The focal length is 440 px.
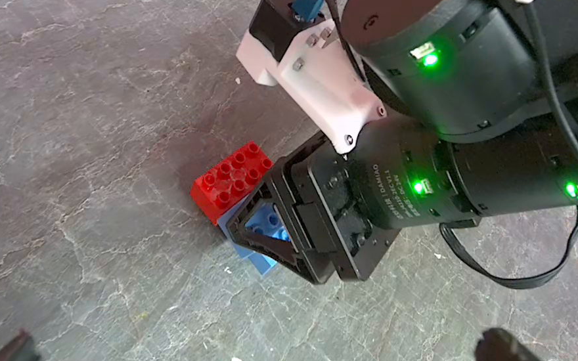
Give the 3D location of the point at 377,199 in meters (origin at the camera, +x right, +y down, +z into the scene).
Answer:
(0.045, 0.007, 0.235)

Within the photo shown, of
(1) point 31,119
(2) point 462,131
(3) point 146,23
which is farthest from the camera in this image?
(3) point 146,23

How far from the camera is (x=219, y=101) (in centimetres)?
41.5

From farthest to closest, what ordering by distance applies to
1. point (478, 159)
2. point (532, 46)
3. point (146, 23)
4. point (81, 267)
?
point (146, 23) → point (81, 267) → point (478, 159) → point (532, 46)

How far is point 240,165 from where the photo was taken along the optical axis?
34.5 centimetres

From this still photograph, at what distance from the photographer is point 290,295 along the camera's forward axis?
1.177 feet

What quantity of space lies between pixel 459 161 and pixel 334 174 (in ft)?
0.20

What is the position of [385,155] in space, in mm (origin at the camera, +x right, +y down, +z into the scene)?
(48, -13, 227)

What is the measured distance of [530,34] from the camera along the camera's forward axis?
14.3cm

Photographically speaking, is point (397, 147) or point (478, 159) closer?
point (478, 159)

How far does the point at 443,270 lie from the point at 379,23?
0.33 m

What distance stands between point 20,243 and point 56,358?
0.07m

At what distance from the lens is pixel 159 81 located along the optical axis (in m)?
0.40

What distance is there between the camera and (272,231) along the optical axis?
0.30 metres

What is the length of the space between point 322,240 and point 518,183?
9.6 centimetres

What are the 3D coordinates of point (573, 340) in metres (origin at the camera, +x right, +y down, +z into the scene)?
(0.262, 0.134, 0.461)

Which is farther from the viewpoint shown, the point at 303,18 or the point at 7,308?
the point at 7,308

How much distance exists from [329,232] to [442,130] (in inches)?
3.40

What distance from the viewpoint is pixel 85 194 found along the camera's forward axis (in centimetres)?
32.3

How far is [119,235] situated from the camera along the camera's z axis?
0.32 meters

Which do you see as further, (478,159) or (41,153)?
(41,153)

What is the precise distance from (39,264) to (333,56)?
226mm

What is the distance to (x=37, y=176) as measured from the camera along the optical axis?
0.31 meters
